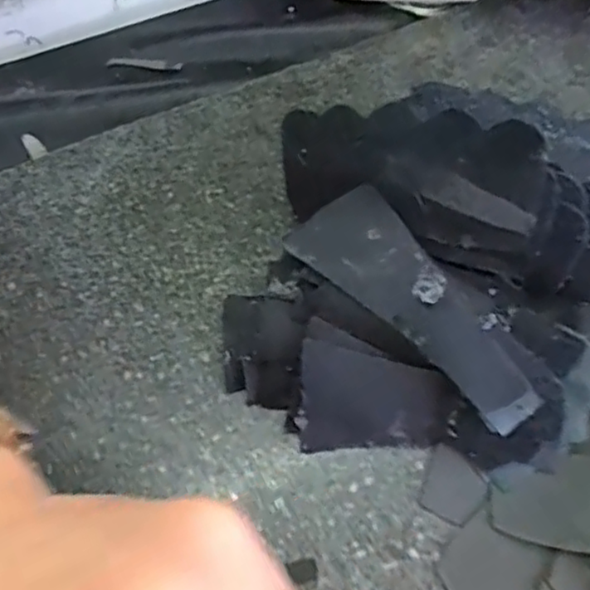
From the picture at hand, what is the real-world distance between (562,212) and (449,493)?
11.2 cm

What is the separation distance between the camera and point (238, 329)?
0.913ft

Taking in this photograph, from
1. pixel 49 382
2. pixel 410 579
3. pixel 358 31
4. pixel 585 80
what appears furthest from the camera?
pixel 358 31

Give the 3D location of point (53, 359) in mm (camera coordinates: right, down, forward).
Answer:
(-103, 27, 279)

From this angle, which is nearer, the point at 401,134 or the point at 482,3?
the point at 401,134

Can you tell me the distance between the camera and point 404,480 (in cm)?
26.0

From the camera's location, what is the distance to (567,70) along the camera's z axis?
35.1 cm

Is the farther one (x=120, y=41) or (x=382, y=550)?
(x=120, y=41)

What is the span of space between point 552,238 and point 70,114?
256 millimetres

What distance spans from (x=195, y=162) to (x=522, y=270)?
163 mm

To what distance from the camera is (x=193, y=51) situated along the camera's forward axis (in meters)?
0.38

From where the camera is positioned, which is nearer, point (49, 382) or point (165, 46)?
point (49, 382)

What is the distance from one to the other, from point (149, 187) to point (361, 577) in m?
0.20

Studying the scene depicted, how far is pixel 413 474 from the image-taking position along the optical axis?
261 mm

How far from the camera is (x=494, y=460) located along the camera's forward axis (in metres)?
0.26

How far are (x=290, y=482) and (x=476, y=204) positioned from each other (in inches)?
5.01

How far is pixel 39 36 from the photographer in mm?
370

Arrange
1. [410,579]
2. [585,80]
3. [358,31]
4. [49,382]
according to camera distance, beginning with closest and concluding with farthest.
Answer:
[410,579] < [49,382] < [585,80] < [358,31]

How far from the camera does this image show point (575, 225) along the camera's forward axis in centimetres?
23.8

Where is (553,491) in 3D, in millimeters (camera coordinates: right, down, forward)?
(95, 72, 253)

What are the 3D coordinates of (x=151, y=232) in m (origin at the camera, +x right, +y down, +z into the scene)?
(-0.067, -0.029, 0.306)

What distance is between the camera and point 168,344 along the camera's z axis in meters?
0.28

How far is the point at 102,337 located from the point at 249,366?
6.7 centimetres
